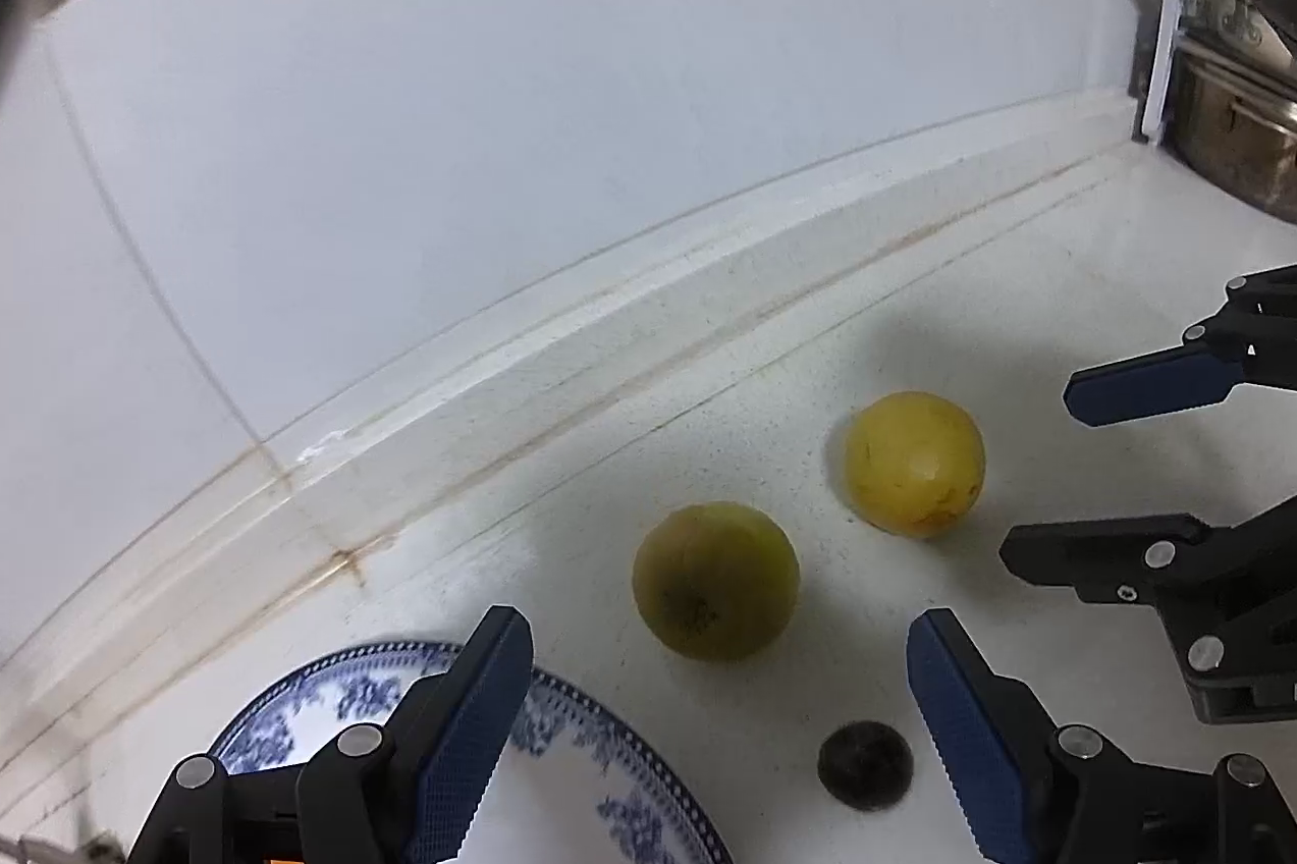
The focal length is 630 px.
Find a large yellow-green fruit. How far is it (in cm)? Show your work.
Pixel: (717, 573)
Endpoints: (632, 581), (798, 581)
Apparent size = 798 - 632 = 166 px
Actual size ≈ 4.7 cm
Distance from the camera = focal length * actual size / apparent size = 630 * 4.7 / 166 = 17.8 cm
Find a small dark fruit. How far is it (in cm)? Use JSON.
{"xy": [865, 766], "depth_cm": 14.5}
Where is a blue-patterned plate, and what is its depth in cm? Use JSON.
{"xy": [587, 840], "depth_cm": 14.8}
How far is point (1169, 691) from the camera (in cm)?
15.8
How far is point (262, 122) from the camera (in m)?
0.131
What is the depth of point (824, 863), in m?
0.145
